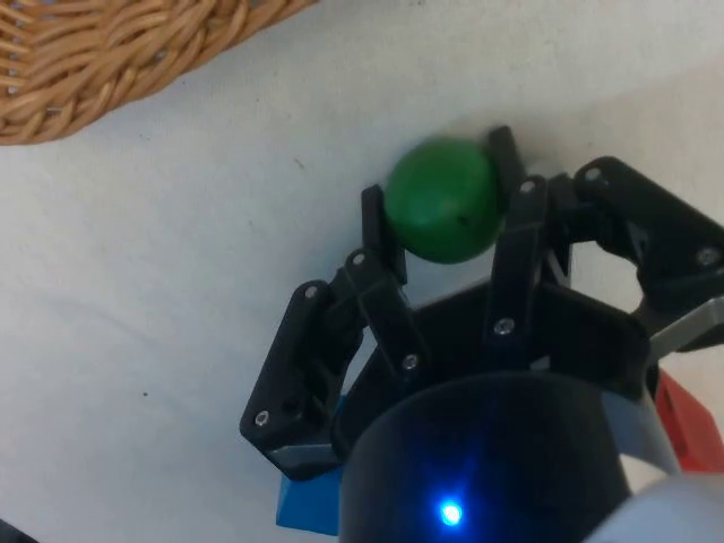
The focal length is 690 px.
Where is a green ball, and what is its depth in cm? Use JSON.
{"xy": [445, 199], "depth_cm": 22.4}
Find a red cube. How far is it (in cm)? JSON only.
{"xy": [692, 424], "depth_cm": 31.7}
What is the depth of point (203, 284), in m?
0.305
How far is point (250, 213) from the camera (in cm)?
27.7
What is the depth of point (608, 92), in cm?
23.5
